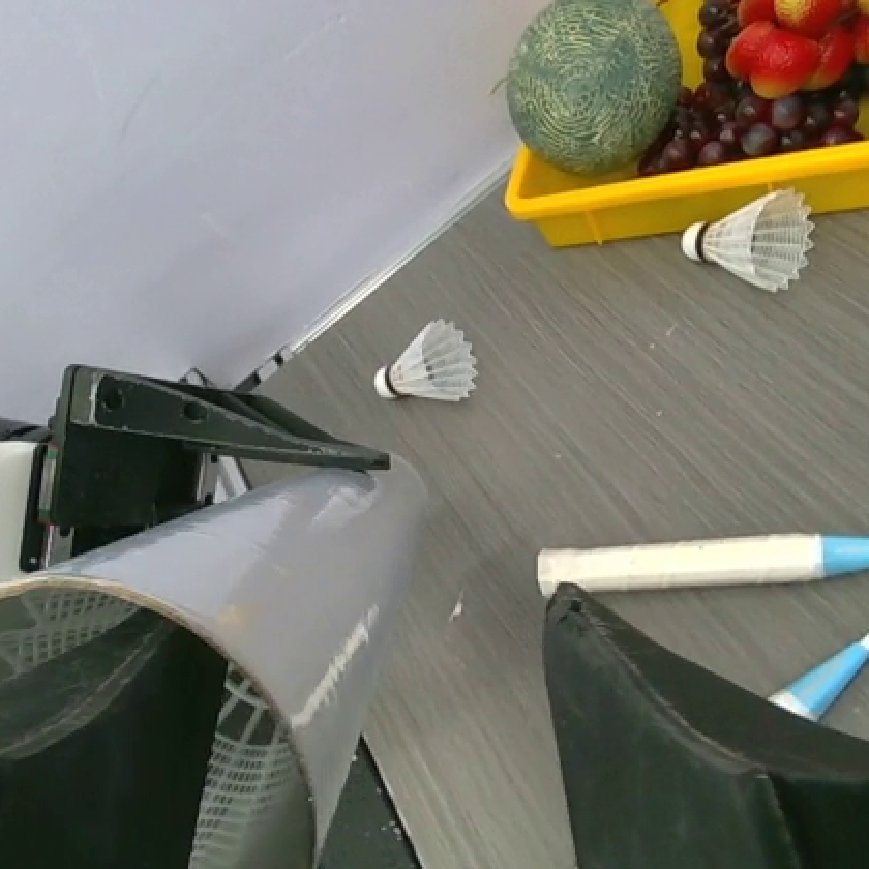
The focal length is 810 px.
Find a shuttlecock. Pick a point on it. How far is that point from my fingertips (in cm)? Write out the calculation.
Where the fingertips would meet: pixel (383, 593), depth ≈ 14.9 cm
Shuttlecock: pixel (760, 243), depth ≈ 51.5 cm
Forward = object depth - fingertip depth = 51.5 - 14.9 = 36.6 cm
Right of the fingertips ≈ 23.4 cm
Down from the fingertips ≈ -18.0 cm
Total distance = √(forward² + right² + down²) = √(36.6² + 23.4² + (-18.0)²) = 47.0 cm
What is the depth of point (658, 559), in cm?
46.8
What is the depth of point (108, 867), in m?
0.088
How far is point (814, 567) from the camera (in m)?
0.427
